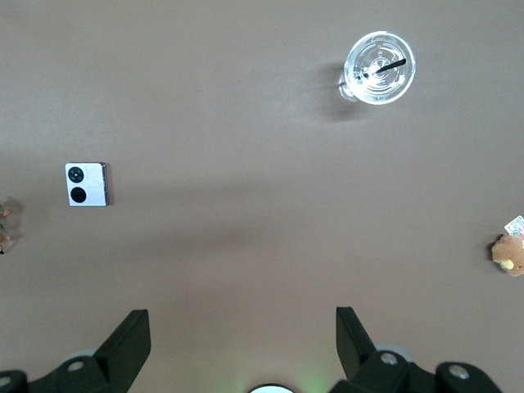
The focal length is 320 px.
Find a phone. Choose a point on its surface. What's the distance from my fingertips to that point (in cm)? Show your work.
Where the fingertips would meet: at (243, 313), depth ≈ 16.4 cm
Phone: at (86, 178), depth ≈ 60.8 cm
Ahead = object depth − fingertip depth = 60.8 − 16.4 = 44.4 cm
Right of the fingertips ≈ -33.2 cm
Down from the fingertips ≈ -9.8 cm
Straight-line distance = √(ahead² + right² + down²) = √(44.4² + (-33.2)² + (-9.8)²) = 56.3 cm
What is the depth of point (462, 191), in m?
0.603
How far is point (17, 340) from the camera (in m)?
0.703
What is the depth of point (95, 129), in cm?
60.6
